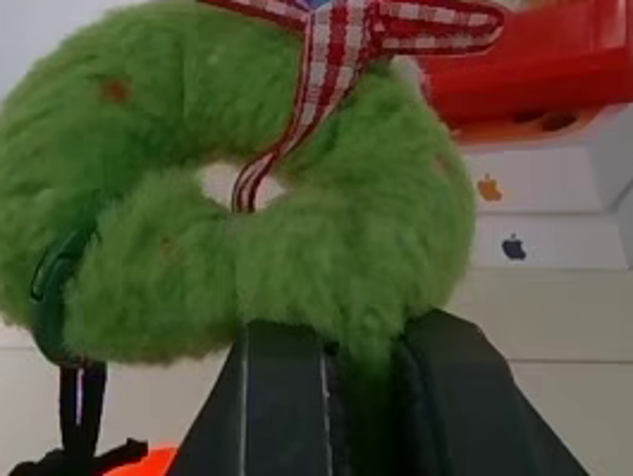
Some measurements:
distance from point (548,159) to the tag at (58,300) is roughly 29 centimetres
Checking point (548,159) against the tag at (58,300), the one with less depth is the tag at (58,300).
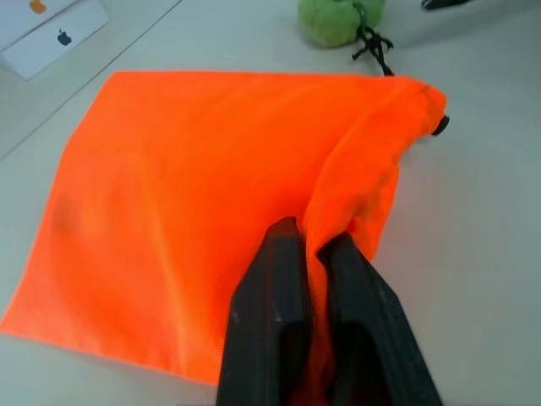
distance from point (427,101) to the orange fabric at (195,169) is roughly 9 centimetres
Checking point (297,44) against point (163,228), the one with less depth is point (163,228).
